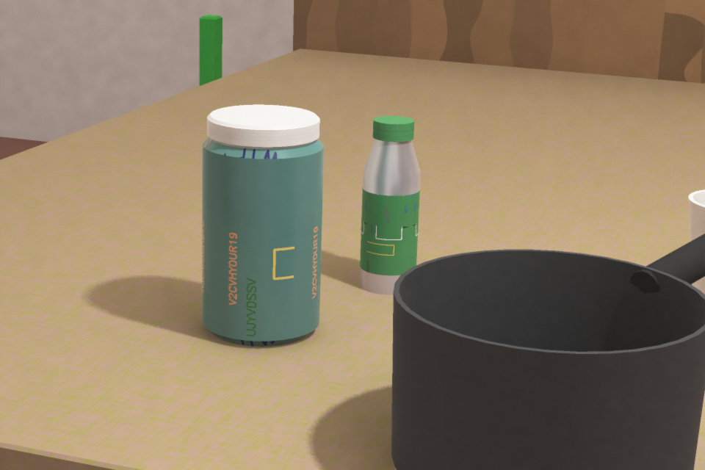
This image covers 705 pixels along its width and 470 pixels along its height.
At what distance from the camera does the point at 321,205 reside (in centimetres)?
92.4

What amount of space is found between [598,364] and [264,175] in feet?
0.97

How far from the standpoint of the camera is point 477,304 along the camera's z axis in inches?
32.50

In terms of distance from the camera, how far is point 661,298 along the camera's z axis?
2.597 ft

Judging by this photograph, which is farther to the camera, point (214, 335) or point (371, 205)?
point (371, 205)

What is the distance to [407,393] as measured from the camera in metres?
0.72

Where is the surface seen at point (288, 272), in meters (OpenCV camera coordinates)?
(-0.042, 0.024, 0.908)

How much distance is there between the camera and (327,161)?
1433 millimetres

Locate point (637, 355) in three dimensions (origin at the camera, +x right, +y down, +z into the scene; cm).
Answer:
(13.7, 5.8, 67.0)

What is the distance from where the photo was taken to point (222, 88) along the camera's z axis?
1808 millimetres

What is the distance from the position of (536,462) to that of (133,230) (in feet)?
1.89

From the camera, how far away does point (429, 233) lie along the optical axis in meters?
1.19

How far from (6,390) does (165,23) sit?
3.97m

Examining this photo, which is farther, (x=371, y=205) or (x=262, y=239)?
(x=371, y=205)

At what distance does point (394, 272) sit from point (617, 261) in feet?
0.82

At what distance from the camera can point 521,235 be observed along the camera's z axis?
1195mm
